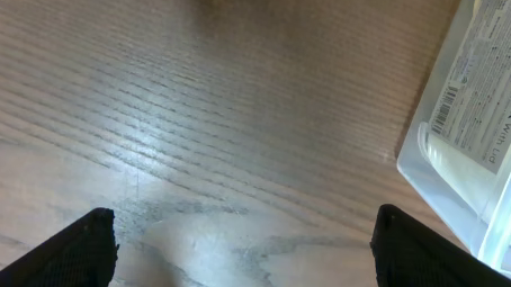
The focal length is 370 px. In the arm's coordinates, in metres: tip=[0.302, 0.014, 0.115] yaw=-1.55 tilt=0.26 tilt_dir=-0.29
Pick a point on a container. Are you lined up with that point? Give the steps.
Container: pixel (495, 161)
Spot straight below the gripper: (219, 109)
Gap right in the image ≈ 0.109 m
Gap up in the image ≈ -0.001 m
Image right, in the arm's axes = (cos(yaw), sin(yaw)) = (cos(-1.55), sin(-1.55)) = (0.021, -1.000)
Image up, in the arm's axes = (-sin(yaw), cos(yaw)) = (1.000, 0.021)
Move = gap right × image right + gap up × image up = 0.109 × (0.021, -1.000) + (-0.001) × (1.000, 0.021) = (0.001, -0.109) m
Target = tip + move = (0.302, 0.014) + (0.001, -0.109) = (0.303, -0.095) m
Distance to move = √(0.001² + (-0.109)²) = 0.109 m
Lined up (within 0.02 m)? 0.109 ≥ 0.02, so no
